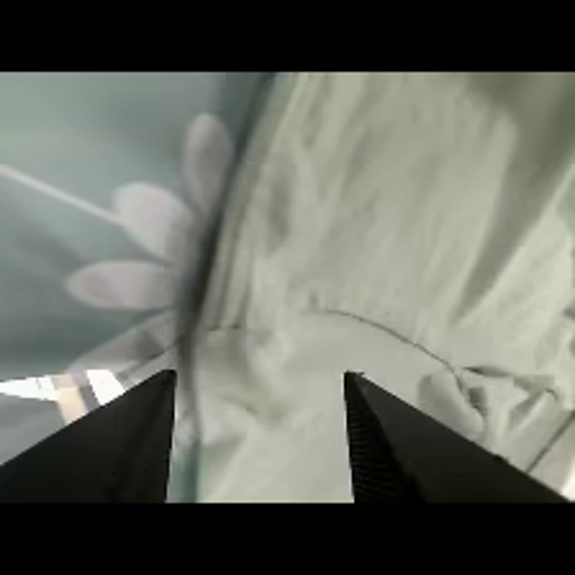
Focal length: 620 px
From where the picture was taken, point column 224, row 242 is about 167 mm away.
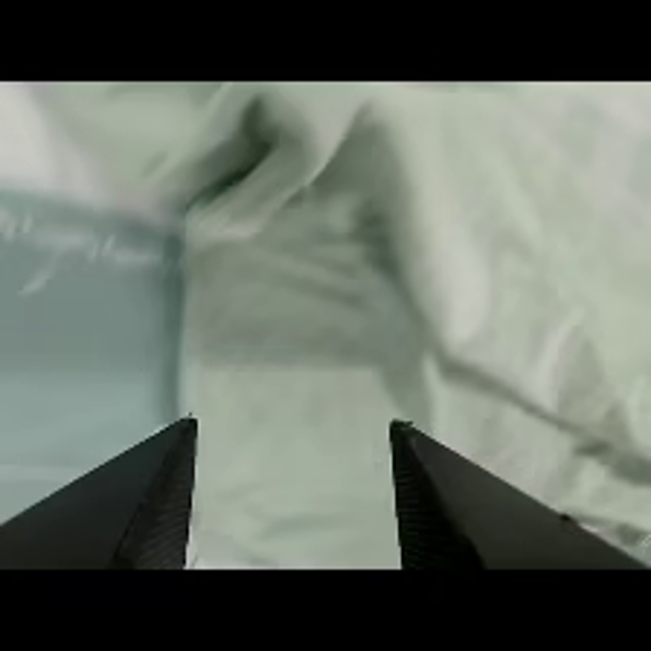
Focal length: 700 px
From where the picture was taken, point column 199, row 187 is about 329 mm away.
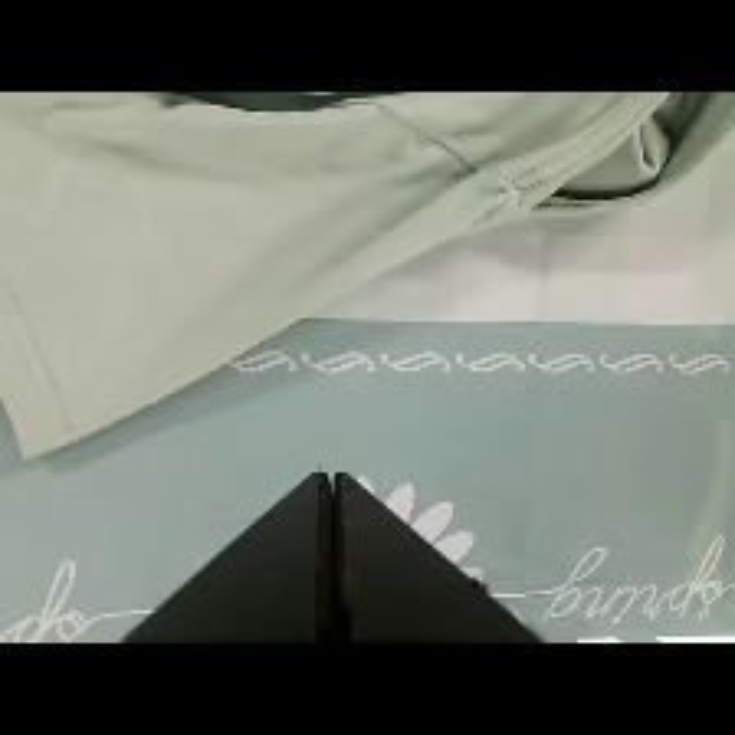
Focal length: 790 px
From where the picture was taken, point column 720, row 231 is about 369 mm away.
